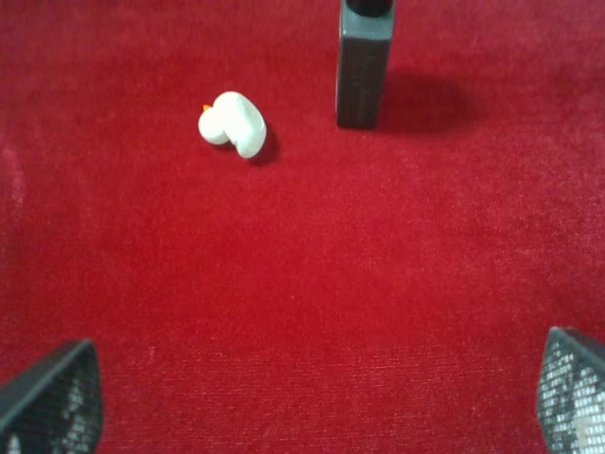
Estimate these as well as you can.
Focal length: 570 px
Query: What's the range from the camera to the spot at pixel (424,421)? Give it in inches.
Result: ~14.6 in
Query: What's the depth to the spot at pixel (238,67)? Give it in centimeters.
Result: ~49.9 cm
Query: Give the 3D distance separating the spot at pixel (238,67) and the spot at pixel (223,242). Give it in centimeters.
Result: ~16.6 cm
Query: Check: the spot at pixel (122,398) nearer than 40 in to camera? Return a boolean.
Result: true
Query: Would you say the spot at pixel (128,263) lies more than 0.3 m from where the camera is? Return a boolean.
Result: true
